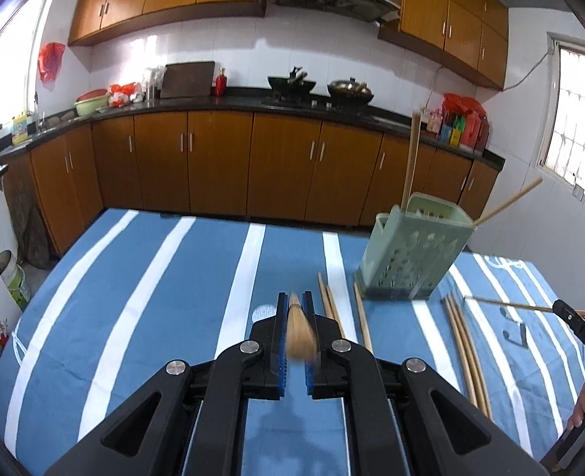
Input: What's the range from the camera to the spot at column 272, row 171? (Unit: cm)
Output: Close to 136.6 cm.
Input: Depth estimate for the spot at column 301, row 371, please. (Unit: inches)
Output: About 8.7 in.
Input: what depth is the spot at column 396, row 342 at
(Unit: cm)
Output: The spot at column 396, row 342 sits about 26.1 cm away.
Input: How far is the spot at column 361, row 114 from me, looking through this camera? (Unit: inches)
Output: The camera is 56.9 in from the spot at column 361, row 114.
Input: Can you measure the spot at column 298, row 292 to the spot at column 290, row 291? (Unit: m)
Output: I get 0.011 m.
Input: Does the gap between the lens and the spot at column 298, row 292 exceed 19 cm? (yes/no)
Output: yes
